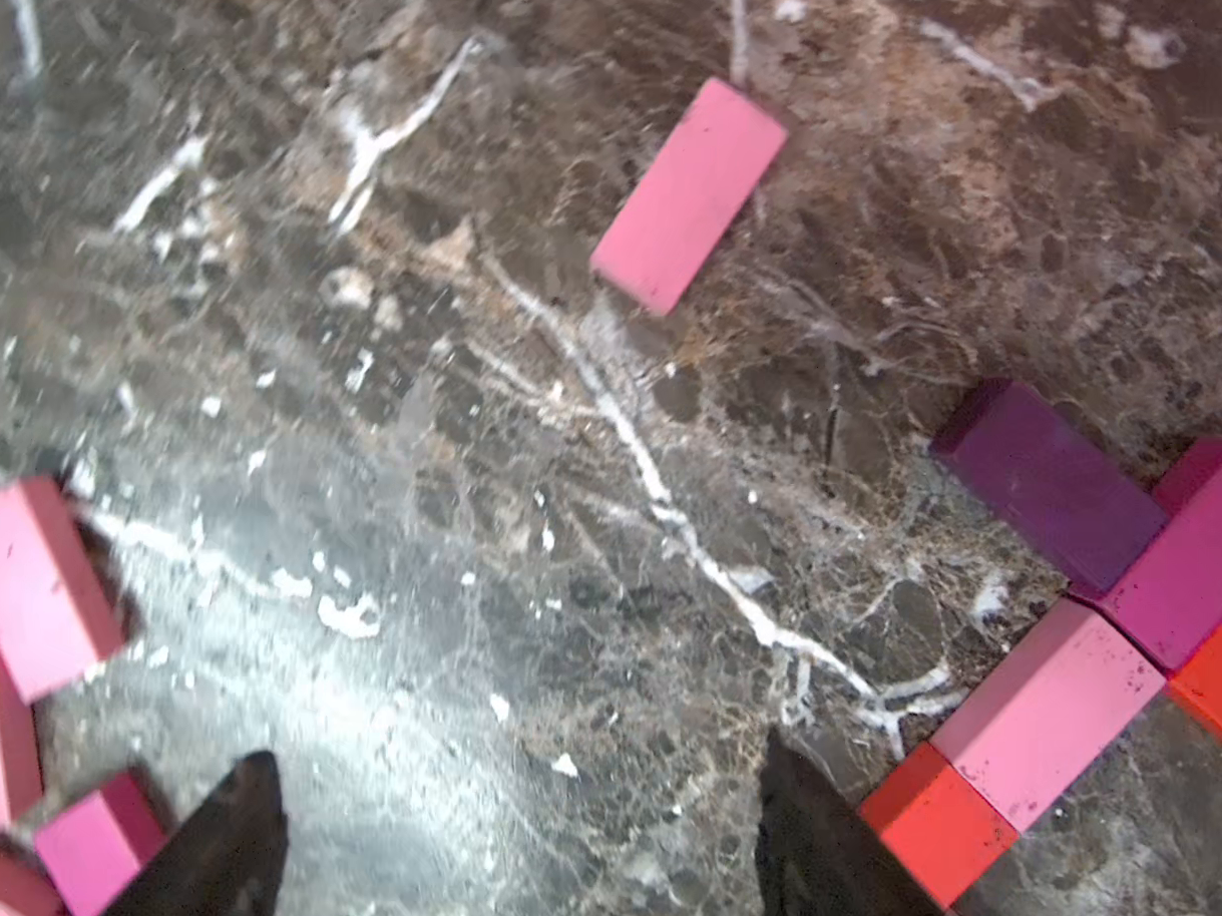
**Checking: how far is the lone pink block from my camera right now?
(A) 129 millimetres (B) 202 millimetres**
(B)

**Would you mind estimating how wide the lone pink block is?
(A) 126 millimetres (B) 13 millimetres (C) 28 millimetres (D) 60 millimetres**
(C)

